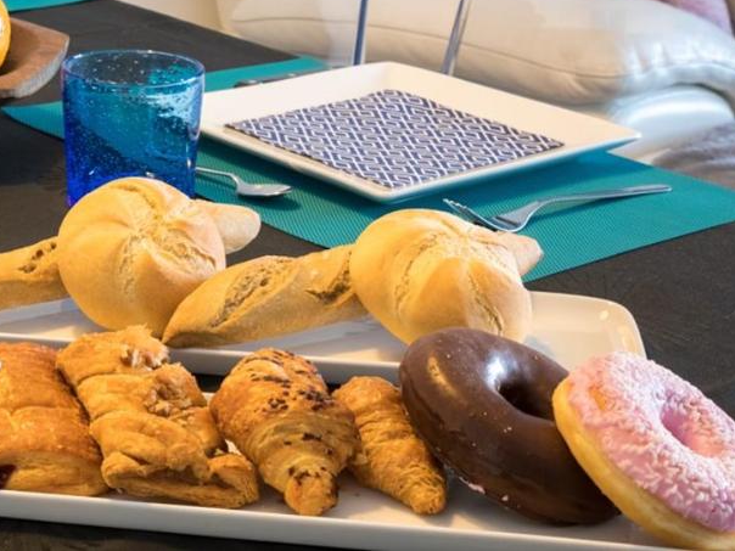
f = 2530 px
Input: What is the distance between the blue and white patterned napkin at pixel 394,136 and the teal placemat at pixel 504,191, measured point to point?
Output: 0.10 meters
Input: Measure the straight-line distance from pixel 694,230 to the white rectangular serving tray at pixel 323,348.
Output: 0.32 meters
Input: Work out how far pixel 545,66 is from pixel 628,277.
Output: 0.74 meters
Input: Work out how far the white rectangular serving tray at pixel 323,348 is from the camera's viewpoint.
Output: 1.31 meters
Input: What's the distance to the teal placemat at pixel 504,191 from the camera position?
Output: 1.59 meters
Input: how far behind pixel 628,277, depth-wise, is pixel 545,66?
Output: 0.73 meters
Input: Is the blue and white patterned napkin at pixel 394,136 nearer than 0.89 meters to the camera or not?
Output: nope
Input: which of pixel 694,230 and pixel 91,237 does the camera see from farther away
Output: pixel 694,230
